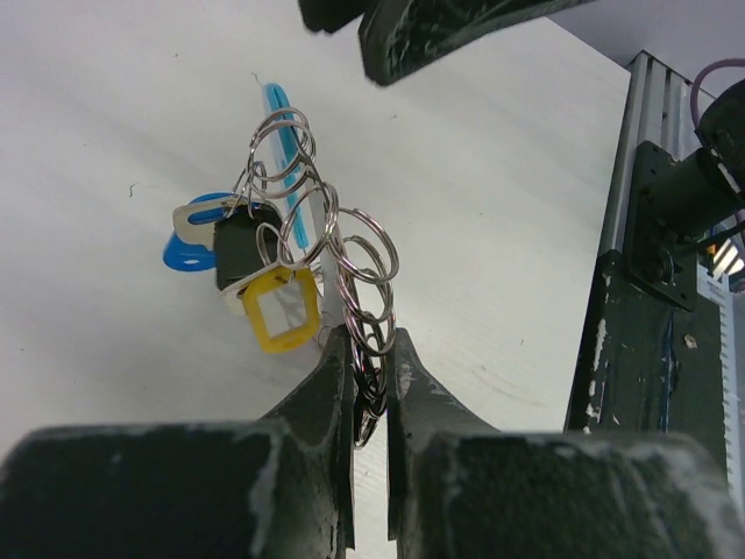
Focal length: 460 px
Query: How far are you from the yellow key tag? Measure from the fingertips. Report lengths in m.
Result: 0.032 m
